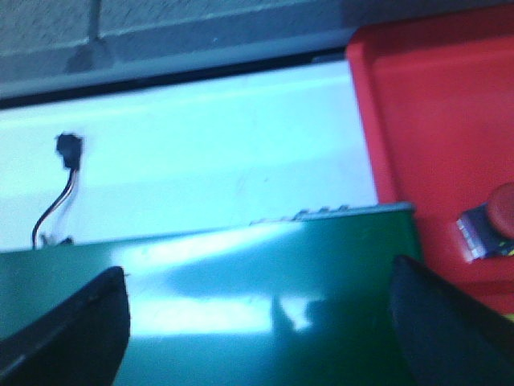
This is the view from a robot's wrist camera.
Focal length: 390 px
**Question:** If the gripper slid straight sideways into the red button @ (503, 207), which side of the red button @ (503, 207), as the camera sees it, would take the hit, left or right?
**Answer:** Left

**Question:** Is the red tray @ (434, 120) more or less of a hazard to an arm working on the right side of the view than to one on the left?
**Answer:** More

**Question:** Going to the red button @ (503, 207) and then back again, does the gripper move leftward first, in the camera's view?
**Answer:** No

